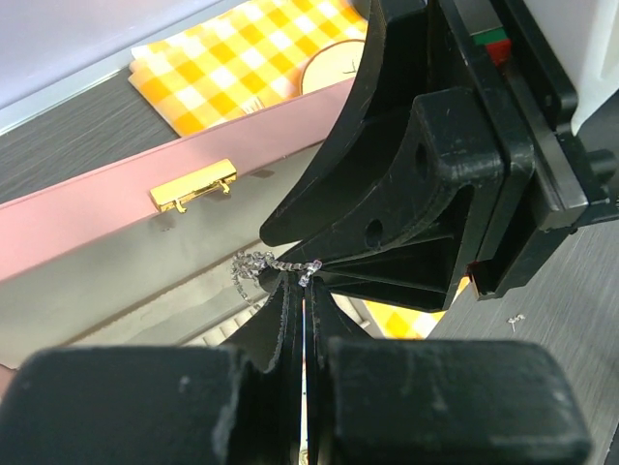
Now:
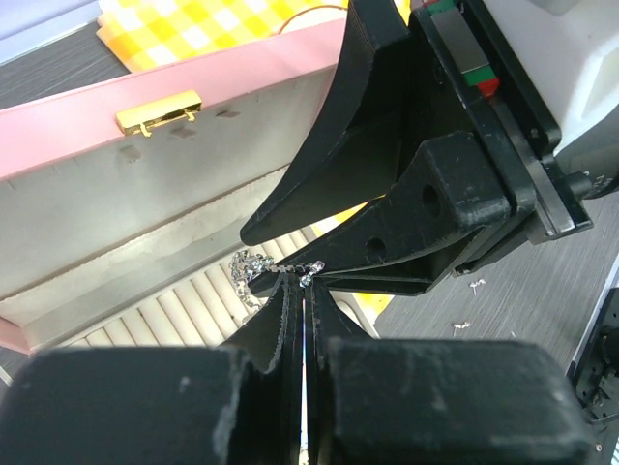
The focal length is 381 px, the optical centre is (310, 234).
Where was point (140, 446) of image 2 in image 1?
on the gripper
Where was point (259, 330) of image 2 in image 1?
on the gripper
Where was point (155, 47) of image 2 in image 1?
[184, 89]
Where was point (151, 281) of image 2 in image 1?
[181, 331]
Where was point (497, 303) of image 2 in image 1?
[538, 340]
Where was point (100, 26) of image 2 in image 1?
[131, 72]
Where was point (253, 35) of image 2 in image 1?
[279, 72]
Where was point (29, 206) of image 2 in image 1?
[63, 276]
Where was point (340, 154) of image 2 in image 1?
moved
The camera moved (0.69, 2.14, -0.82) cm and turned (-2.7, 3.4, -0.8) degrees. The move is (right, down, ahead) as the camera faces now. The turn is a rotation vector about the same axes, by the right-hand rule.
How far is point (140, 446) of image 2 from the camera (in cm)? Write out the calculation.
Same point in image 1: it moves with the camera, so can't triangulate
Depth by eye ≈ 2.9 cm
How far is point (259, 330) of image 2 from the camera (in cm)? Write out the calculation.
Same point in image 1: it moves with the camera, so can't triangulate
Depth by eye ≈ 8.8 cm
